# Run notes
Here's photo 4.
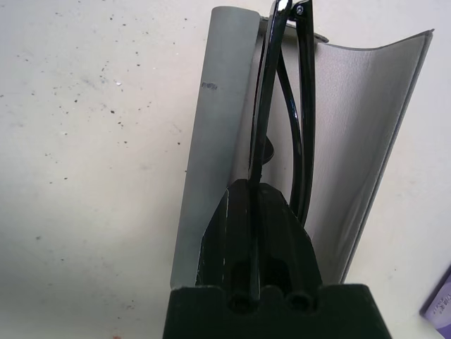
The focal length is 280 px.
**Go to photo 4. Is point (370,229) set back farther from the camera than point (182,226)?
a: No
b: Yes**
b

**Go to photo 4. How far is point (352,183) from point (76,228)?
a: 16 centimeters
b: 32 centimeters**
a

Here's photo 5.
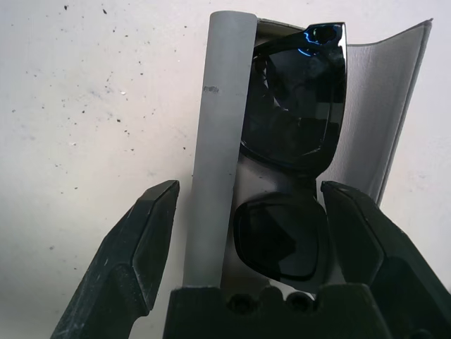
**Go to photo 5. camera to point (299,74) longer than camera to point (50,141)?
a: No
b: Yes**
a

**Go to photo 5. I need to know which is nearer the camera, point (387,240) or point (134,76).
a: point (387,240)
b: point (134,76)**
a

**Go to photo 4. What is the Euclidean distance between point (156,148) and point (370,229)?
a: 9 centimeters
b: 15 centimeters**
b

